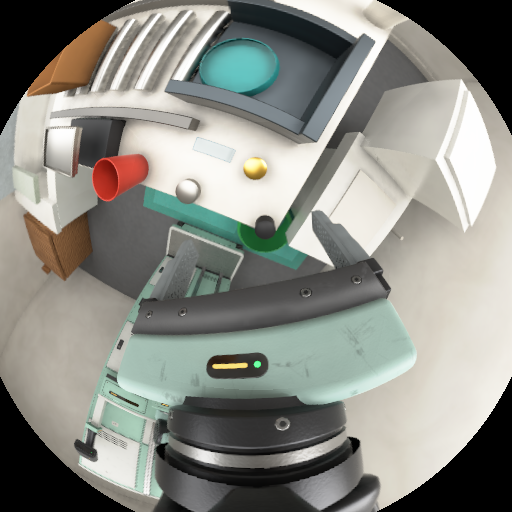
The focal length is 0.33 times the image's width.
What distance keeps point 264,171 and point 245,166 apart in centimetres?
3.0

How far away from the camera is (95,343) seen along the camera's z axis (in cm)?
117.3

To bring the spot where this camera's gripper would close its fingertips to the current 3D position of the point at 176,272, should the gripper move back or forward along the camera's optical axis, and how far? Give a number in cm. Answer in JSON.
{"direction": "back", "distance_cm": 3.5}

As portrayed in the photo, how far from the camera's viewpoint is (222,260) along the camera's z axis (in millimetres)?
1240

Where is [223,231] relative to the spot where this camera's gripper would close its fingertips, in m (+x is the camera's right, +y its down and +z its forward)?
(-0.242, -0.166, 1.118)

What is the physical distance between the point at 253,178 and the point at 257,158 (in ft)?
0.105

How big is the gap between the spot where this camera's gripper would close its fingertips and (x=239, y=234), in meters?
0.823

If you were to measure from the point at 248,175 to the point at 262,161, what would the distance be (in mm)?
30

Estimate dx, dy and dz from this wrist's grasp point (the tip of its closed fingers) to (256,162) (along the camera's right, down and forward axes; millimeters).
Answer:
(5, -118, 75)

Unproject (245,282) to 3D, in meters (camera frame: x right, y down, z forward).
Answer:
(-0.099, 0.250, 1.594)

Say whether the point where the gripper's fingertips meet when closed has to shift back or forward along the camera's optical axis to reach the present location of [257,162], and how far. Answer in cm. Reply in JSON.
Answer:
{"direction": "forward", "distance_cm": 7.5}

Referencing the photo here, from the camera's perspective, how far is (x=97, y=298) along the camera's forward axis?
5.132 ft

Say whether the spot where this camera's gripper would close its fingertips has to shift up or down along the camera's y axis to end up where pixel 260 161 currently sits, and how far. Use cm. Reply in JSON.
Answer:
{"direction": "up", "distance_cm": 12.0}

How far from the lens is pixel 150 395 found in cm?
3.6

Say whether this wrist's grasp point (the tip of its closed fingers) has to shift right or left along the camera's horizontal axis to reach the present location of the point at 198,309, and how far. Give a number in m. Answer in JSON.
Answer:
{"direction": "left", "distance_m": 0.019}

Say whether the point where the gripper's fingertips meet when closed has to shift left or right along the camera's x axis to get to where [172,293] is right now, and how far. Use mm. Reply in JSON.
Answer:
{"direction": "left", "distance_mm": 53}

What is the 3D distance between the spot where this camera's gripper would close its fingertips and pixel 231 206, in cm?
16.0

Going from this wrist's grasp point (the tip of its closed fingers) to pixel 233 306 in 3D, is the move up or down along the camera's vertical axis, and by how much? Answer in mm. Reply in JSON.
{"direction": "down", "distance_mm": 39}

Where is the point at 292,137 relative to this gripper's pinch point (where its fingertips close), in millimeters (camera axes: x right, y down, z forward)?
(54, -142, 39)

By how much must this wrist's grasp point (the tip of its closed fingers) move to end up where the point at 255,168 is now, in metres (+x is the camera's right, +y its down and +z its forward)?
(0.003, -0.111, 0.080)
